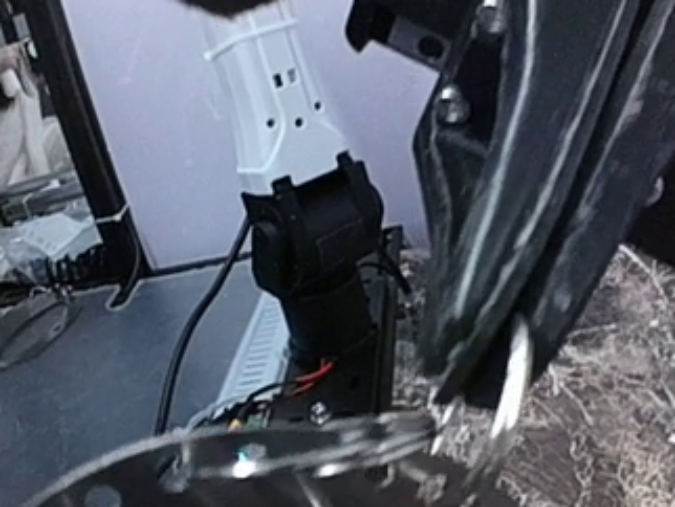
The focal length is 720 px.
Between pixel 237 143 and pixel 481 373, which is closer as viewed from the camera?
pixel 481 373

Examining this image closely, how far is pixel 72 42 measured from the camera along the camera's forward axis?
0.666 metres

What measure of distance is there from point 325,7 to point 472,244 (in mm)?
609

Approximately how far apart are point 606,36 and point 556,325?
0.136ft

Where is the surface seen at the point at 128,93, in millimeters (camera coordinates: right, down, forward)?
(-209, -161, 688)

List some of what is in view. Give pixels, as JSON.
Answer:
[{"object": "small wire ring", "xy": [508, 386]}]

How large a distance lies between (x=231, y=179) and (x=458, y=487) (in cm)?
66.5

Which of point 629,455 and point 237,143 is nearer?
point 629,455

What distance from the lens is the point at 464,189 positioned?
0.119m

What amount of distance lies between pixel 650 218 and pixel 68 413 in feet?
1.710

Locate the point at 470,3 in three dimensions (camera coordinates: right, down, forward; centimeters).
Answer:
(2.5, -4.9, 13.4)

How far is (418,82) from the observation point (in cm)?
66.6

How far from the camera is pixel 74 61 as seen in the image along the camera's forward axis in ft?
2.201

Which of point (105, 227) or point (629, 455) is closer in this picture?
point (629, 455)

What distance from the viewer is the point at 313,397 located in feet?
1.608

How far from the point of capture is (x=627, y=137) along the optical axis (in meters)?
0.084

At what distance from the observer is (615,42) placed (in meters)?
0.089

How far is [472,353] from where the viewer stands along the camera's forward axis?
7.6cm
